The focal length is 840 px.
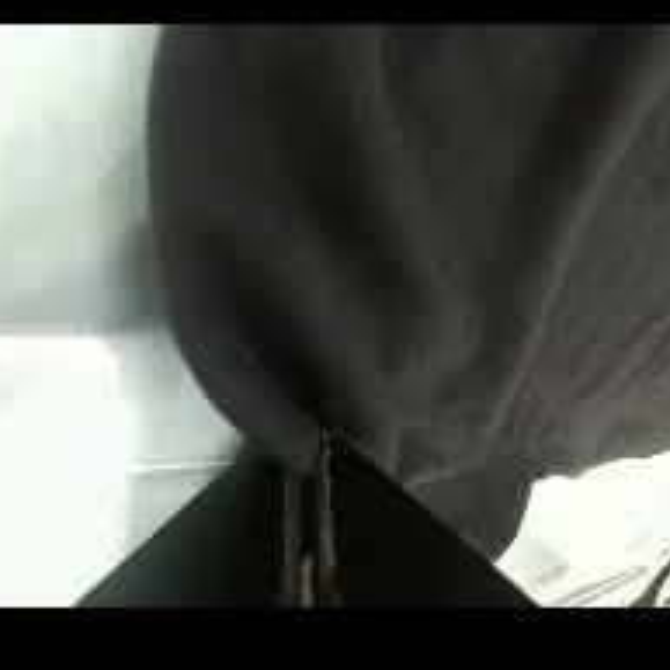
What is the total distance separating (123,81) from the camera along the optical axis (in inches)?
4.62

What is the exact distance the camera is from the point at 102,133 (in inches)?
4.78

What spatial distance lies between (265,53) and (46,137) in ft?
0.12

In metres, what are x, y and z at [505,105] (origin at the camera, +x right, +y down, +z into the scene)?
(0.037, -0.050, 0.183)

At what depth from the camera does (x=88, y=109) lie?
11.7 cm

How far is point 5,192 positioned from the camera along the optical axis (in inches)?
4.65

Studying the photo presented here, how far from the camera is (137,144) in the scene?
0.13 m

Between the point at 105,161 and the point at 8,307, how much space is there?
0.093ft

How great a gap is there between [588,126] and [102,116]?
5.01 inches

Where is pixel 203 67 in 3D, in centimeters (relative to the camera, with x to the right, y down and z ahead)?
(-2.0, -4.0, 12.4)

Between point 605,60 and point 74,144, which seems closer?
point 74,144

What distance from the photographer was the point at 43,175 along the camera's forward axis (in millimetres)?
120

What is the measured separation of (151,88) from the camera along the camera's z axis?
0.12 metres

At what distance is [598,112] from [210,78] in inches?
4.40

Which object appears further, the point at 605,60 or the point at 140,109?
the point at 605,60

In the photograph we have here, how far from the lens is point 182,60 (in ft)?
0.40

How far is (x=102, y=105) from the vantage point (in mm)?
118

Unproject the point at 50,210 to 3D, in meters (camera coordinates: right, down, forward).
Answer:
(-0.043, -0.019, 0.124)

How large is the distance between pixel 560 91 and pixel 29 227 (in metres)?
0.12
